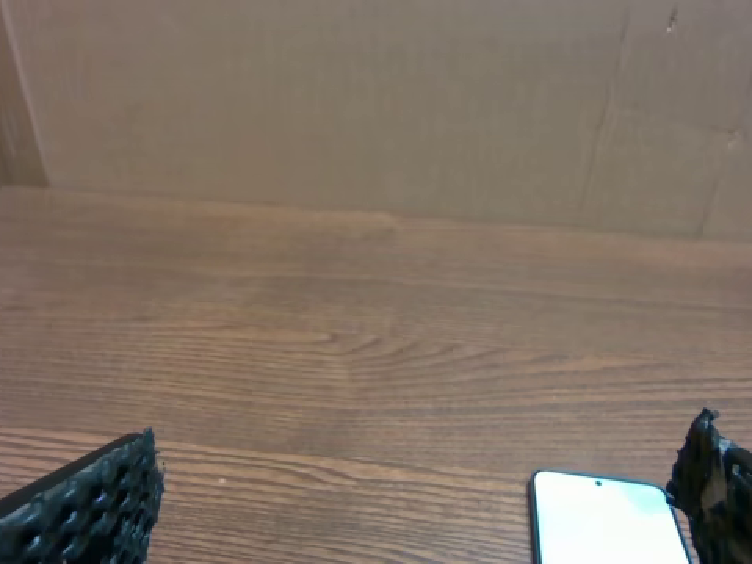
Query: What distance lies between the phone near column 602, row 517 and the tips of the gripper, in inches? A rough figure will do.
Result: 9
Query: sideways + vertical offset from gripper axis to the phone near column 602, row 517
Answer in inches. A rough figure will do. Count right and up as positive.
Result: (4, -6)
